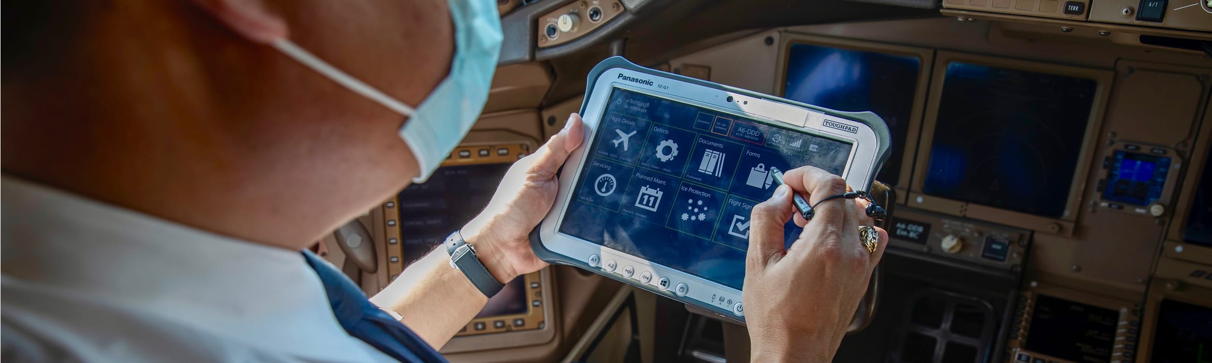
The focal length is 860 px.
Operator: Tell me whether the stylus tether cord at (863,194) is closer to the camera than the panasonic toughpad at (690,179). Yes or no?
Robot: yes
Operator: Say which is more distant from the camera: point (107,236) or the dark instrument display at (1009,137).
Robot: dark instrument display at (1009,137)
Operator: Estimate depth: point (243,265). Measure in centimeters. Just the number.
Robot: 44.8
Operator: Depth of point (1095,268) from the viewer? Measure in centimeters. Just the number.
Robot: 111.7
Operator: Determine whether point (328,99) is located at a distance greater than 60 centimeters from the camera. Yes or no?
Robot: no
